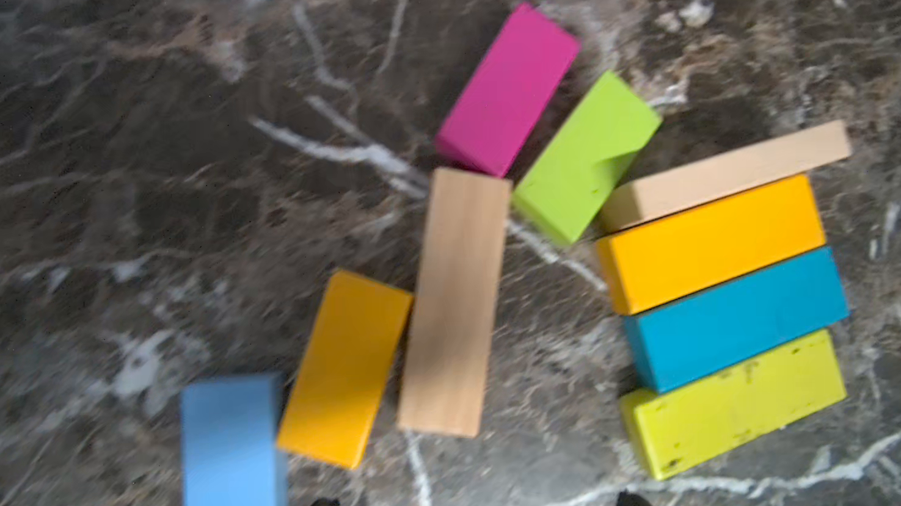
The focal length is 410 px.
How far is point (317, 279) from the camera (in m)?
0.16
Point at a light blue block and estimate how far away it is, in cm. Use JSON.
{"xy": [721, 326], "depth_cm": 16.3}
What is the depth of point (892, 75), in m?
0.20
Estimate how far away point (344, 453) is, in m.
0.14
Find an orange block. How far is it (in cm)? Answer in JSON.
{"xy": [680, 254], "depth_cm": 16.1}
